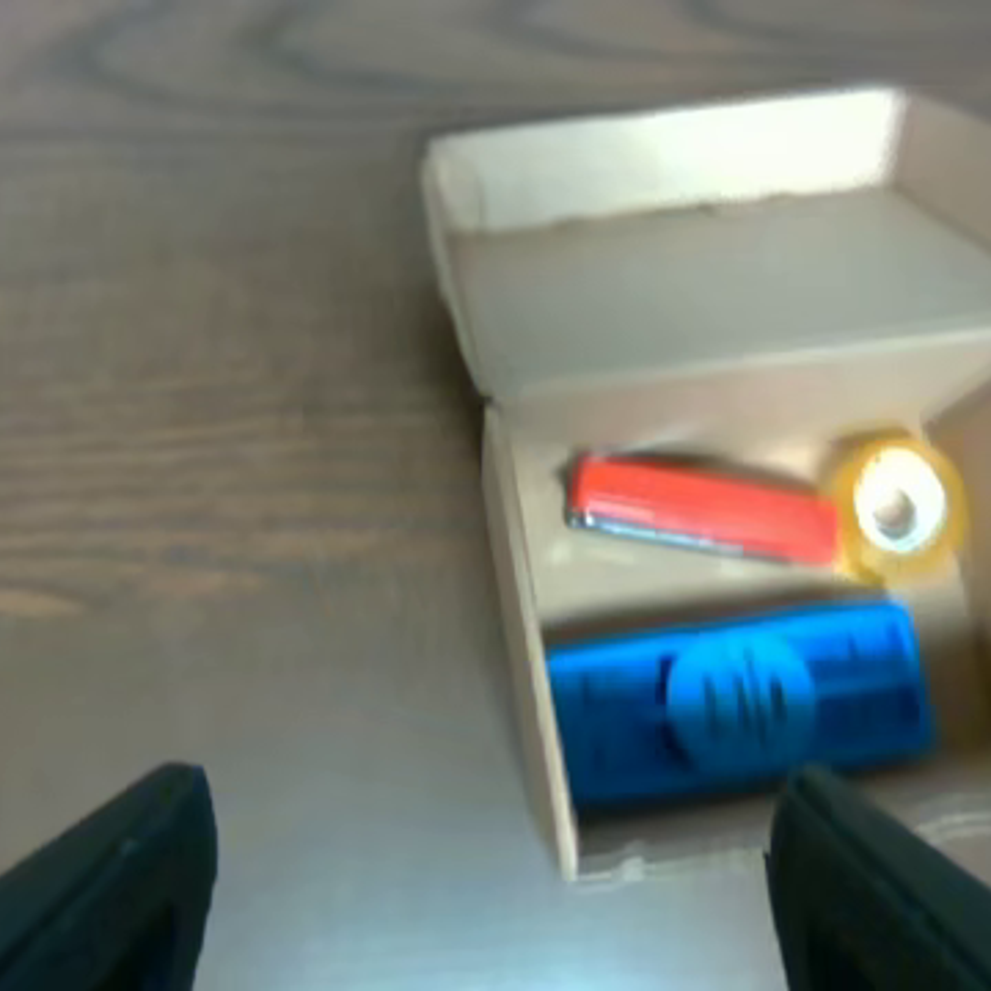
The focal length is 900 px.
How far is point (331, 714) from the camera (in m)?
0.34
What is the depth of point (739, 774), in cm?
30.9
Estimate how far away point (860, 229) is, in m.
0.34
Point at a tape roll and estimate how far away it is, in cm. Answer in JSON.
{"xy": [893, 485], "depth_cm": 35.0}
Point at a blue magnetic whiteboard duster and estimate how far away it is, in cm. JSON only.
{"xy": [703, 706], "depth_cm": 31.1}
